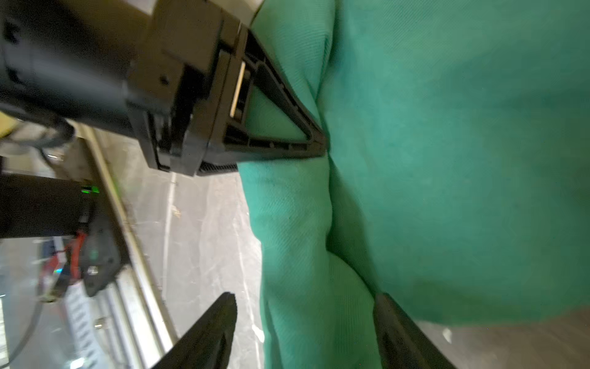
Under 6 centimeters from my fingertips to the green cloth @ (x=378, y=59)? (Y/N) N.
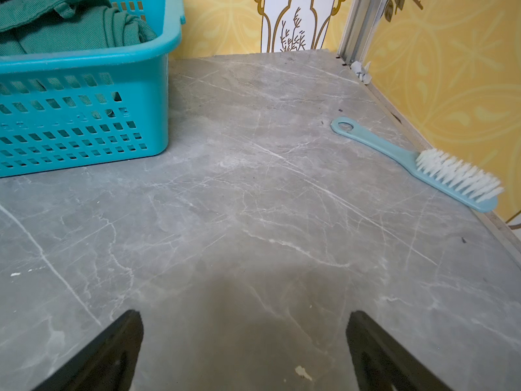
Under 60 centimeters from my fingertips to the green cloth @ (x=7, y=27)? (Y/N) Y.
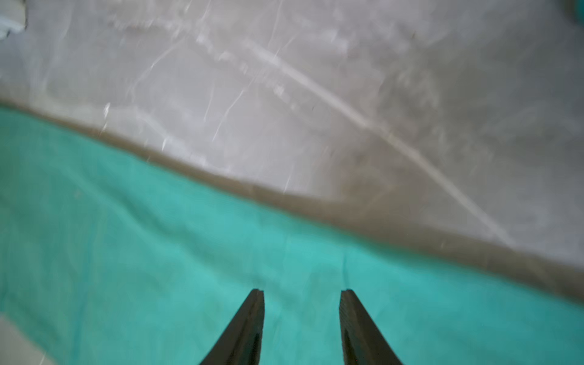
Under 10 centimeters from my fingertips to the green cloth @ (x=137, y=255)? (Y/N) N.
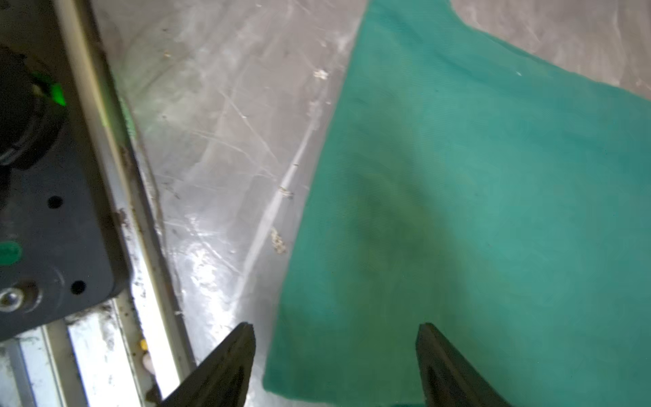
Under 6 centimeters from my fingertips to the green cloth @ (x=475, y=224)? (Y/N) N.
